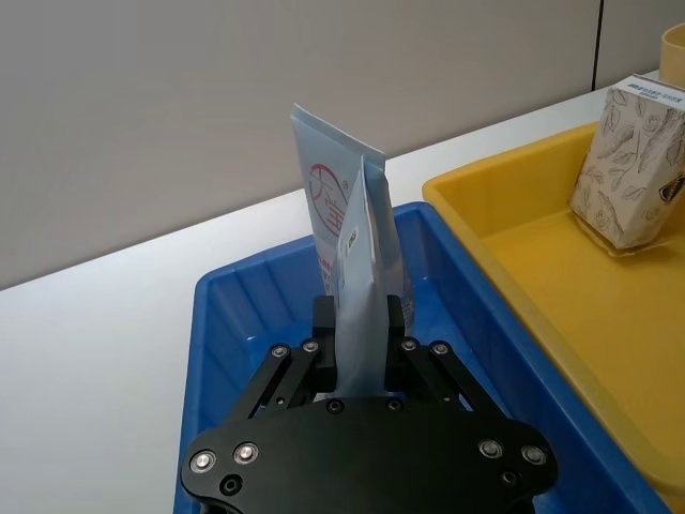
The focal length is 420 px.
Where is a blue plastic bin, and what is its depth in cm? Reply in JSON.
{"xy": [253, 304], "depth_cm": 31.6}
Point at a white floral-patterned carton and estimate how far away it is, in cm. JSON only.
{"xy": [632, 177], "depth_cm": 28.6}
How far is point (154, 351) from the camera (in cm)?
34.5
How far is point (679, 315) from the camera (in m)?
0.271
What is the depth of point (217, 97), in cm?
42.5
